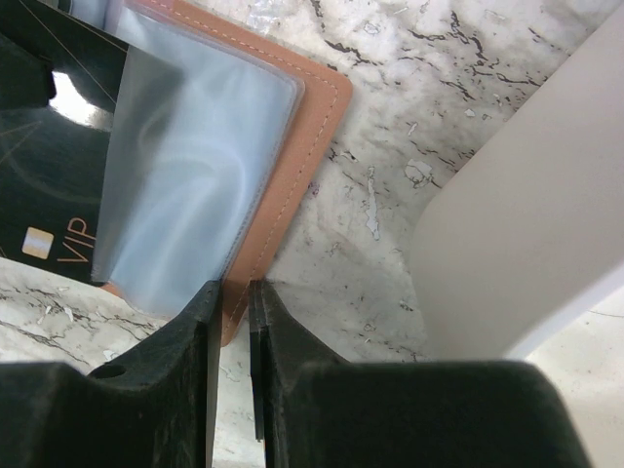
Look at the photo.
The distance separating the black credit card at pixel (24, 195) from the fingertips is 8 centimeters.
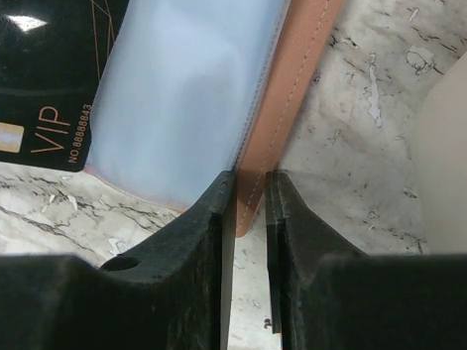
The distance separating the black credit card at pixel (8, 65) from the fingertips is 9 centimeters.
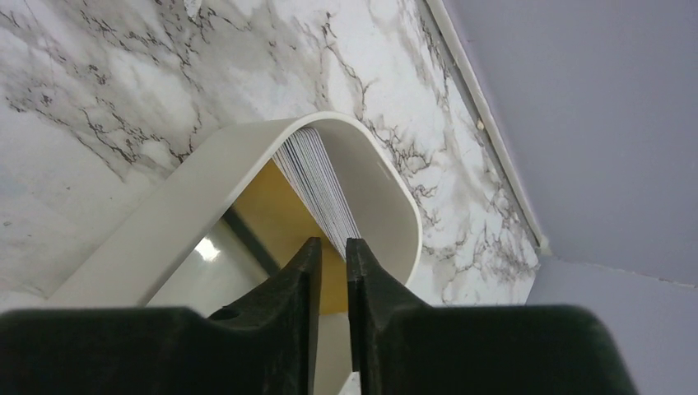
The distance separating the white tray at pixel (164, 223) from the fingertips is 7 centimeters.
